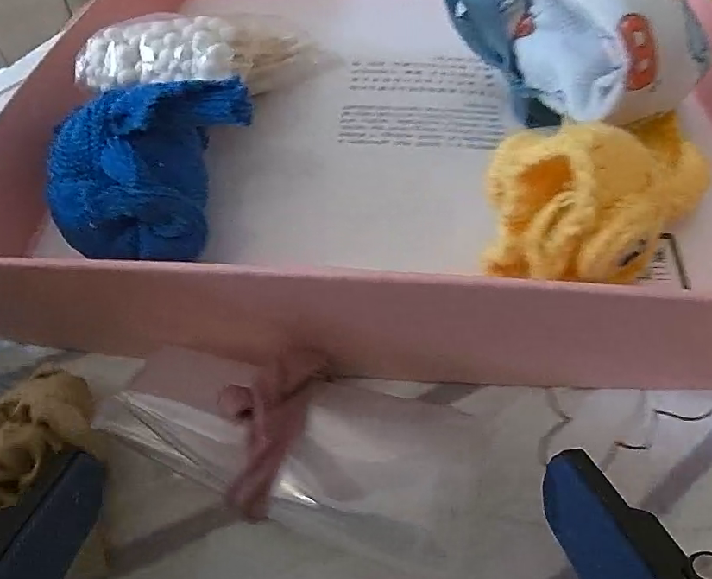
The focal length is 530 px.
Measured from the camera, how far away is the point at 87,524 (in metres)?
0.092

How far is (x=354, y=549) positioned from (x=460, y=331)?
5.5 cm

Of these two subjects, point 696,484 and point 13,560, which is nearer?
point 13,560

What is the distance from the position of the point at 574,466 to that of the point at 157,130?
13.4cm

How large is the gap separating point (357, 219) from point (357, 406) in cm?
6.7

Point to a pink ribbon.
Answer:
(274, 454)

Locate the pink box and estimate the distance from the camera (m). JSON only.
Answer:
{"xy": [412, 334], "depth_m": 0.115}

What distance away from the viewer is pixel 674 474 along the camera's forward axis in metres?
0.116

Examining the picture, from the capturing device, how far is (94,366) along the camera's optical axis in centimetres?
14.1

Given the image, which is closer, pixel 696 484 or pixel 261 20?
pixel 696 484

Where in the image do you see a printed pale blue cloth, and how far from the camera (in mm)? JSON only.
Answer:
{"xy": [594, 5], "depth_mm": 119}

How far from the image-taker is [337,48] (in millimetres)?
226

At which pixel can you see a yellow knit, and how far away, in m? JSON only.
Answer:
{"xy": [585, 204], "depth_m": 0.104}

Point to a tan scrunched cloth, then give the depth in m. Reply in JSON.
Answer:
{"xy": [24, 446], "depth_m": 0.104}

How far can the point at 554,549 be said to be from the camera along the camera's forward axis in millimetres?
109

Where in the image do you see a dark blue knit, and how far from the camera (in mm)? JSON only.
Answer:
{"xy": [136, 178], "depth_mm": 130}

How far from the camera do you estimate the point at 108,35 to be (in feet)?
0.505

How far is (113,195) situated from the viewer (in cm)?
13.1

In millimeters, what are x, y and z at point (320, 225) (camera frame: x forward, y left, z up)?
(165, 11, 20)

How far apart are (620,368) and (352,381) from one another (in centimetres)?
6.9

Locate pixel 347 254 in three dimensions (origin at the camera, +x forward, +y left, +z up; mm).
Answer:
(159, 3, 10)

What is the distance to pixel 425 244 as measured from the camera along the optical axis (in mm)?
159

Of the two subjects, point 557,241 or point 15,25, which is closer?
point 557,241
